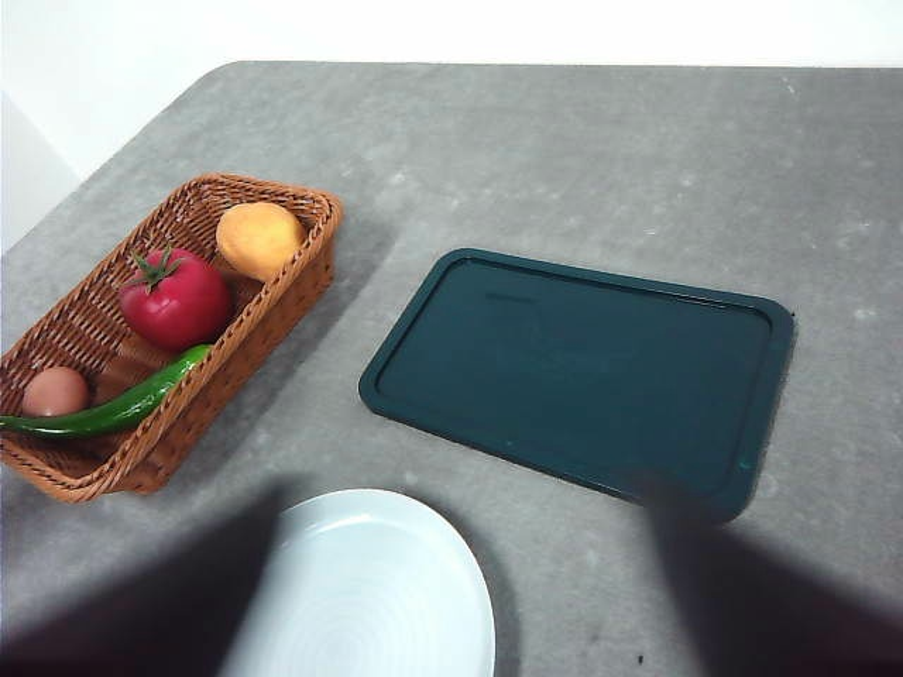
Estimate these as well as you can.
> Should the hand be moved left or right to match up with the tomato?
Left.
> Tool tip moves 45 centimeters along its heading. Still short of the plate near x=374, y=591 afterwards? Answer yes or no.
No.
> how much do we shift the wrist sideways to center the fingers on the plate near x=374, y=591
Left 5.1 centimeters.
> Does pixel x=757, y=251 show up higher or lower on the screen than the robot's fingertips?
Higher.
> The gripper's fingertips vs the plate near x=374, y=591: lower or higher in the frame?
Higher.
